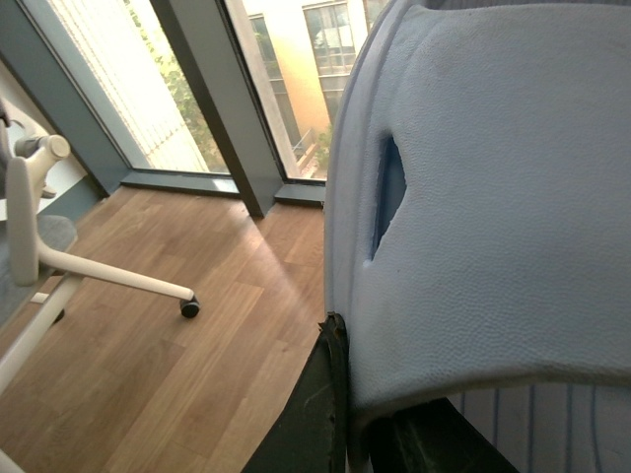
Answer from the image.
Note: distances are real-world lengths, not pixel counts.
Q: I'm wondering how far point <408, 168> is from point <366, 320>. No need to be exact.
A: Approximately 3 centimetres.
Q: From the viewpoint of this shot, is the pale blue slide near <492, 198> under 13 centimetres away?
A: Yes.
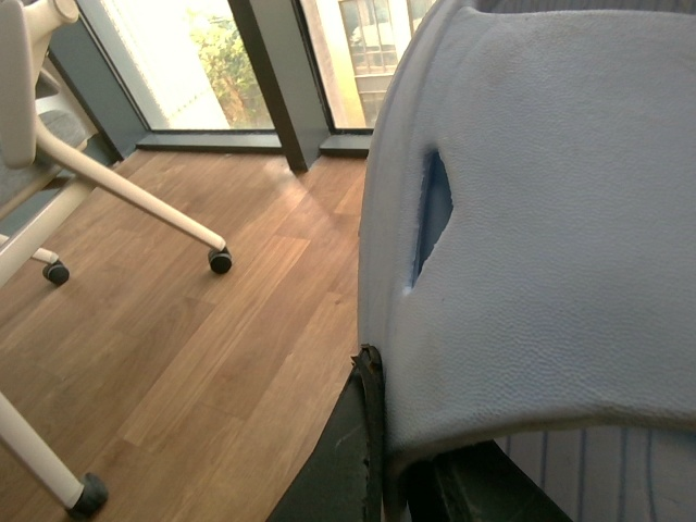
Q: I'm wondering how far the pale blue slide near <544, 219> is from point <175, 491>. No need to be exact.
A: Approximately 78 centimetres.
Q: From the viewpoint of this shot, is the pale blue slide near <544, 219> under 9 centimetres away?
A: Yes.
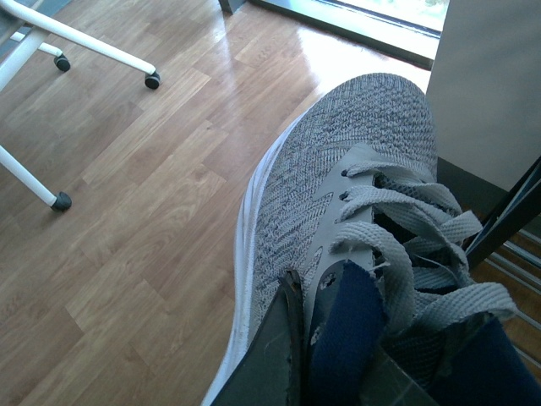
Q: I'm wondering how far point <288, 90> is from point <144, 257>. No need to be exact.
A: Approximately 63 centimetres.
Q: From the viewpoint of this shot, is point <144, 257> under 200 centimetres away?
A: Yes.
